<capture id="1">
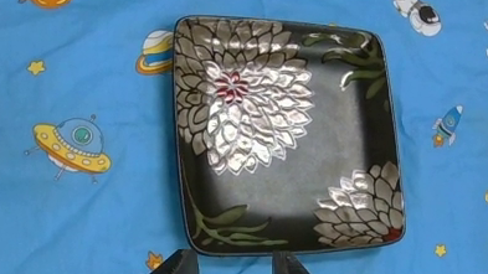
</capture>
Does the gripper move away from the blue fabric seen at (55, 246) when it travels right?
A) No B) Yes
B
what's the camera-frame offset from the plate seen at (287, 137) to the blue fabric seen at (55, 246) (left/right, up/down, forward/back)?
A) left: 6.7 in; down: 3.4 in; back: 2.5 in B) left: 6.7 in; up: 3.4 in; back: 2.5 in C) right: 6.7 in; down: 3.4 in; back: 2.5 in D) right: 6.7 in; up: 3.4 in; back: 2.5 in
A
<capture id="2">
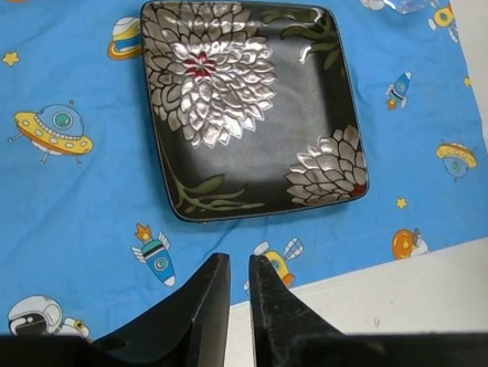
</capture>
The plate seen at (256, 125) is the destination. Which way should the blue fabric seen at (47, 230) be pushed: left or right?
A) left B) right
B
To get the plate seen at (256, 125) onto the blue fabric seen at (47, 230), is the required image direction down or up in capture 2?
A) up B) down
B
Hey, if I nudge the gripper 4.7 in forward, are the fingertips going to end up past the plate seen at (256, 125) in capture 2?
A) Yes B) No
B
